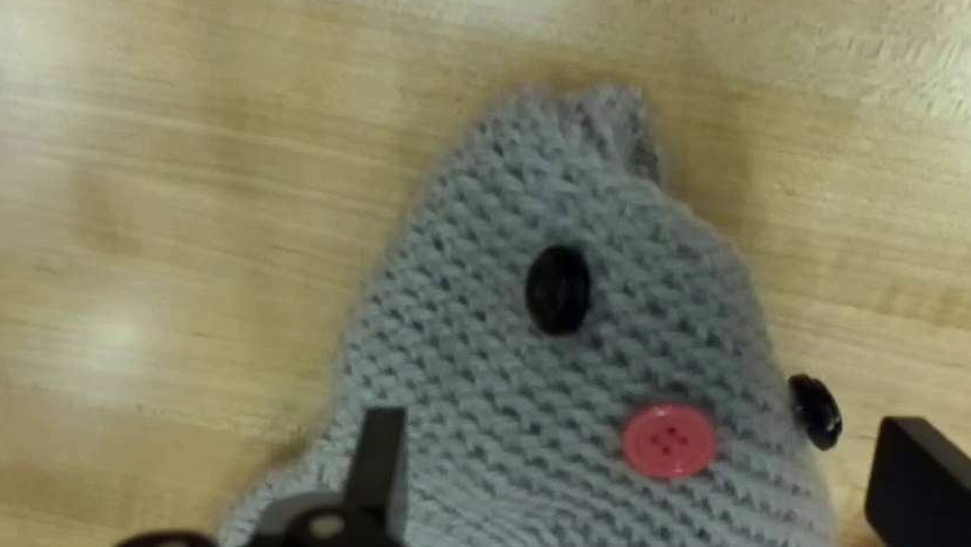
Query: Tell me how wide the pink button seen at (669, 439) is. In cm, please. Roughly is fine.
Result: 2 cm.
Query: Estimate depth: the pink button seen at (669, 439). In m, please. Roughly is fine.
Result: 0.18 m.
